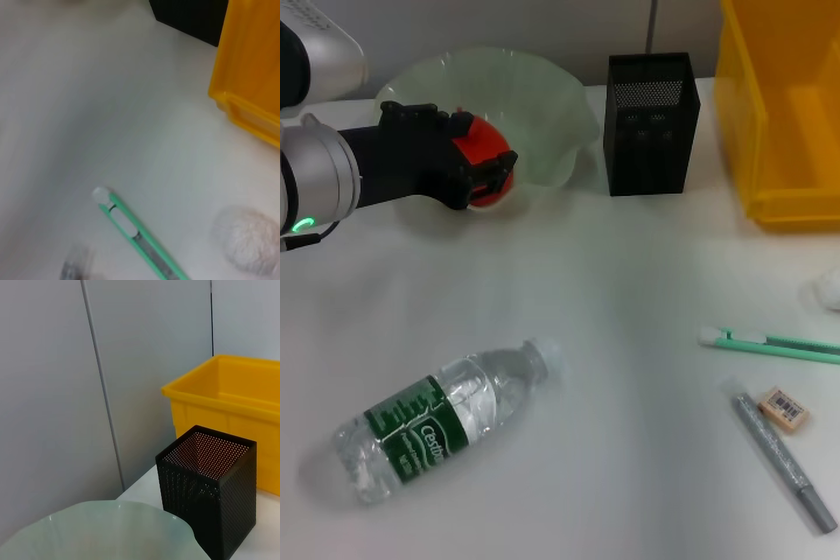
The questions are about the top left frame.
[request] Please report the distance between the lens and point <238, 10>. Report lengths in centimeters. Leave out the unit.
[reply] 19.9
[request] Of point <3, 149> and point <185, 128>, which lies nearer to the camera?
[reply] point <185, 128>
[request] how far away is the paper ball at <249, 239> from the camera in this shot
Report lengths in centimeters. Leave out the unit.
[reply] 24.5
[request] Give the depth of point <168, 228> relative to the camera. Report lengths in centimeters. Leave out the unit.
[reply] 27.9
